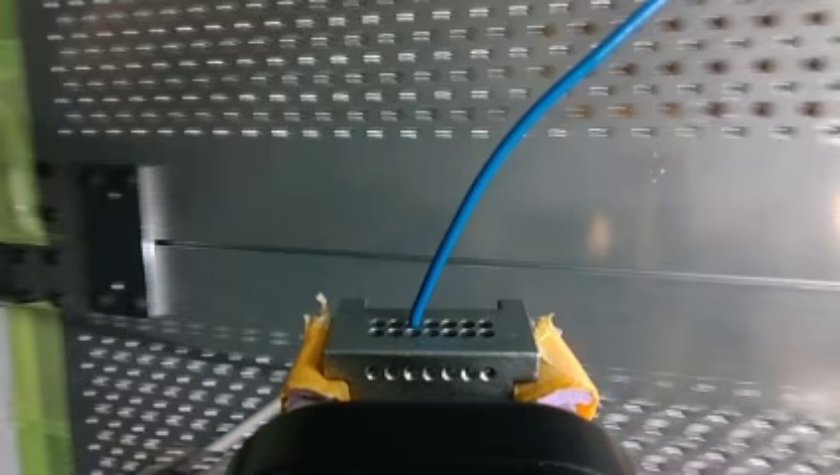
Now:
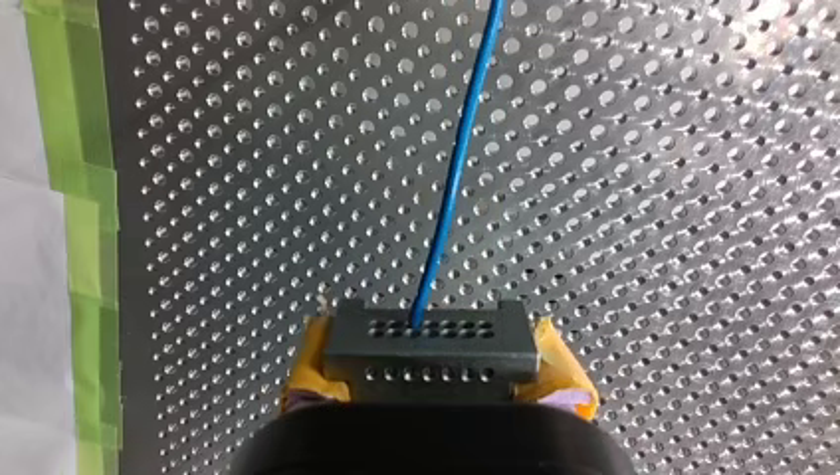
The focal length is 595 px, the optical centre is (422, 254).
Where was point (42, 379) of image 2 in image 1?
out of view
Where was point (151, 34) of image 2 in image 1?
[101, 443]
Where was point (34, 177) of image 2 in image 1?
out of view
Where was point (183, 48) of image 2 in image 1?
[125, 454]
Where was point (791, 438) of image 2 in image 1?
out of view
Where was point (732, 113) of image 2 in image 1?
out of view
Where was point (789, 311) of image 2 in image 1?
out of view
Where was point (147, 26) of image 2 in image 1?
[98, 436]
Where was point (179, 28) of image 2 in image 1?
[122, 438]
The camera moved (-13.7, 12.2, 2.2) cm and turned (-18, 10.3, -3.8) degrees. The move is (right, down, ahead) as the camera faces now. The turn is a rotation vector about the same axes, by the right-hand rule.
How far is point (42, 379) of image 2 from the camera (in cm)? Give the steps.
Match in image 1: out of view, so can't triangulate
Estimated depth ≈ 51.2 cm
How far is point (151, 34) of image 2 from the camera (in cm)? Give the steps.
Match in image 1: (101, 443)
Lens distortion: small
With the camera's turn undone = (101, 443) rotated by (18, -10.3, 3.8) degrees = (-41, 234)
Parallax in y = 234 - 34 = 200 px
Pixels from centre = 234 - 254 = -20 px
Depth = (focal length · move down - pixels from centre · move ahead) / parallax = (595 · 12.2 - (-20) · 2.2) / 200 = (7259 - (-44)) / 200 = 7303 / 200 = 36.5 cm
